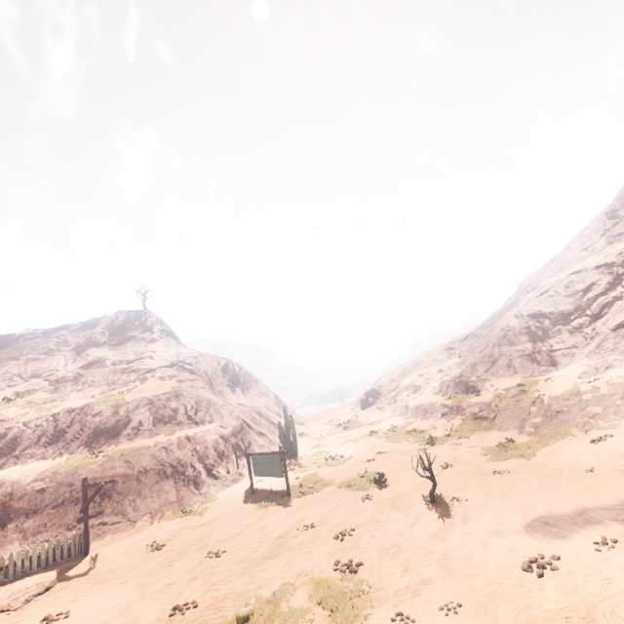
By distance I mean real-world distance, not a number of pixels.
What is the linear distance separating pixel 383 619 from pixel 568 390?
16.6 meters

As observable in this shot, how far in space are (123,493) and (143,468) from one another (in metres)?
1.50

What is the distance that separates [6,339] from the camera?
138ft

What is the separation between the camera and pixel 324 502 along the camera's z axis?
14102 mm

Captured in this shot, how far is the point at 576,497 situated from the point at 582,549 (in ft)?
8.86

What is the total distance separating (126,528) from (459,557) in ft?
48.9

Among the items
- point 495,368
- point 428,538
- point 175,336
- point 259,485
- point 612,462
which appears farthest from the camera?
point 175,336

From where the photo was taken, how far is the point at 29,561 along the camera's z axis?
13.2 meters

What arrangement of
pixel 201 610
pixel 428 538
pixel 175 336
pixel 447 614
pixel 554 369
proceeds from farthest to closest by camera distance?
pixel 175 336
pixel 554 369
pixel 428 538
pixel 201 610
pixel 447 614

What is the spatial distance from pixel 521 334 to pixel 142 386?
3341 cm

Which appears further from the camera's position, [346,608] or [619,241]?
[619,241]

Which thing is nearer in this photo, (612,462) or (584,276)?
(612,462)

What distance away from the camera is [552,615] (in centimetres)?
585

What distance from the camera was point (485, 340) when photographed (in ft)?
105

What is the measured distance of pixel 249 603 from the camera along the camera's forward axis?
7.92 m

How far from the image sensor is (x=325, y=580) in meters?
8.42

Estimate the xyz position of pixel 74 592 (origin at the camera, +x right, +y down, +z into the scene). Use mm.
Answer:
(-7919, 9349, 10406)

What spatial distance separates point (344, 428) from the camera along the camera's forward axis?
3453 cm

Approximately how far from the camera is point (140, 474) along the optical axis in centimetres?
1731

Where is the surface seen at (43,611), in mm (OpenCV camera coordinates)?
(-8334, 9302, 9680)

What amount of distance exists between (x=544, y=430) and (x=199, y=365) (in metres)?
33.3

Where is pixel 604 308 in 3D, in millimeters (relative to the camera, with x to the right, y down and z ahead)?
(20542, -239, 21875)

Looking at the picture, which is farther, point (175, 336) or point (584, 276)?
point (175, 336)
